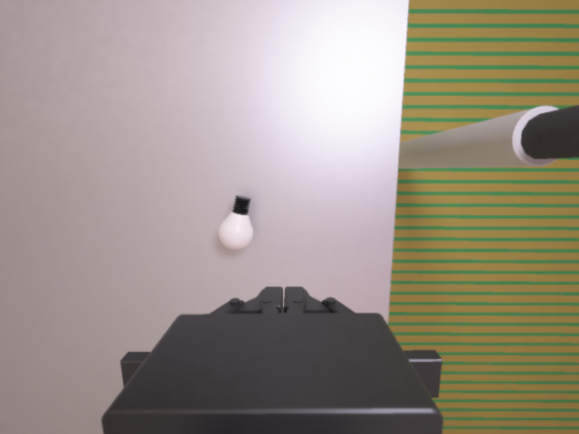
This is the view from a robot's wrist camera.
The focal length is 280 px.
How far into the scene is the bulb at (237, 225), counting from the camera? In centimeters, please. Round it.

42 cm.

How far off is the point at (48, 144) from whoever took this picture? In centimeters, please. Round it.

45 cm.

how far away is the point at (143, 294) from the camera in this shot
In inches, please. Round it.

19 in.

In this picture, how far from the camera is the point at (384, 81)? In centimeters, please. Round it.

44 cm.

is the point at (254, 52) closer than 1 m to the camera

Yep.

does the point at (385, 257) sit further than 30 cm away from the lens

Yep.

